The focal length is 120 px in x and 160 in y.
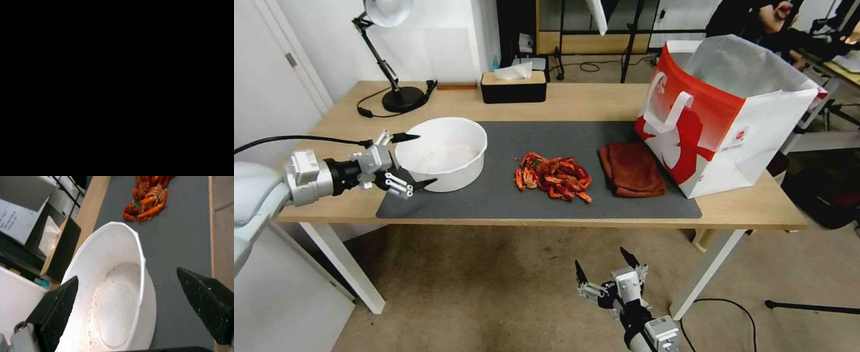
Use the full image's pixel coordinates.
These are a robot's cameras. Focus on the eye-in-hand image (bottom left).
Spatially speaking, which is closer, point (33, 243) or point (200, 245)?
point (200, 245)

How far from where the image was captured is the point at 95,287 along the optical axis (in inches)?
12.51

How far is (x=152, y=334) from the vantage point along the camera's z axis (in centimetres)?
19.1

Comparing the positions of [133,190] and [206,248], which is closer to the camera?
[206,248]

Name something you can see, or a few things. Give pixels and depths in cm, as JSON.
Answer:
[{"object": "shrimp", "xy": [149, 200], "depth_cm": 30.2}, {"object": "container", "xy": [114, 293], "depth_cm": 27.9}]

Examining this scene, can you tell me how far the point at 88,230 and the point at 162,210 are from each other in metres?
0.323

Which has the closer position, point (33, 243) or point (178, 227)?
point (178, 227)

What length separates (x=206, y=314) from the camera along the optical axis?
0.259 feet

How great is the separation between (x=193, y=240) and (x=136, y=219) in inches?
6.14

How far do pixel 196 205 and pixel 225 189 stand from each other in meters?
1.158

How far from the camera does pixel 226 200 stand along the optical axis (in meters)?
0.981

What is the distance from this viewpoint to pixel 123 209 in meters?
0.393

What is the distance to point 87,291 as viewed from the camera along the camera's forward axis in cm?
31.1

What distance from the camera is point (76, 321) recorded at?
0.282m

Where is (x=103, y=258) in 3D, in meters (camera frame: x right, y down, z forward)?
(-0.034, -0.013, 0.300)

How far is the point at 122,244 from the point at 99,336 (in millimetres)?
159

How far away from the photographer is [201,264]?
19.3 centimetres

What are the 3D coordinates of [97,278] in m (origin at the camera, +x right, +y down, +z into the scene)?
(-0.052, 0.025, 0.315)
